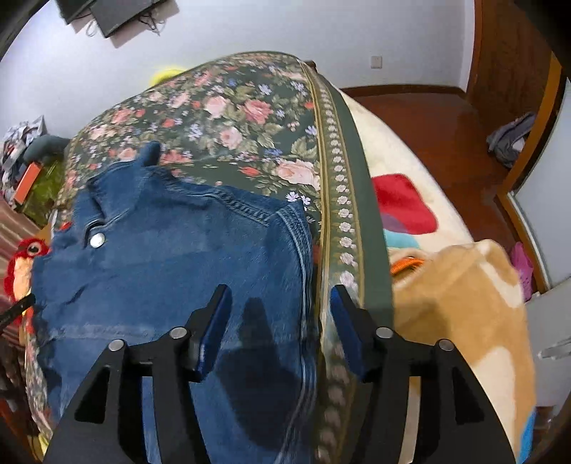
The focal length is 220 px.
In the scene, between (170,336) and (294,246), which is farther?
(294,246)

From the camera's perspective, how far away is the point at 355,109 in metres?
0.325

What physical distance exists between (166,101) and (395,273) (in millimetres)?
579

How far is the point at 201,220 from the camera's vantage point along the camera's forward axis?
0.196 metres

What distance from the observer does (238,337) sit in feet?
0.454

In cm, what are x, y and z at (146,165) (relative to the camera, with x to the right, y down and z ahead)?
(-15.2, -8.2, 20.9)

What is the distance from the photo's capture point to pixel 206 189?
0.674ft

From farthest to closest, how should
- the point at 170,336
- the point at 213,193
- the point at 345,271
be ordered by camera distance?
the point at 213,193
the point at 345,271
the point at 170,336

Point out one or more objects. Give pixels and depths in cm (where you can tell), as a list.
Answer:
- dark green floral bedspread (228, 106): 31.7 cm
- reddish wooden floor (421, 106): 103.9 cm
- dark screen (118, 14)

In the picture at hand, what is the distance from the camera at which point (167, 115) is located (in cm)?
37.4

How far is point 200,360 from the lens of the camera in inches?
2.55

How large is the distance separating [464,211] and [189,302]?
3.403 ft

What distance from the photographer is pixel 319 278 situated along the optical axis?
0.577 ft

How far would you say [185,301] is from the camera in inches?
6.37

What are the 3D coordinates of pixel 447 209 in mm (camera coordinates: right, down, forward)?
(223, -37, 226)

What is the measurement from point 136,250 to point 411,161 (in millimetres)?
377

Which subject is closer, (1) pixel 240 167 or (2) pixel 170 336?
(2) pixel 170 336

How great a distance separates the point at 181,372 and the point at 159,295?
0.429 feet
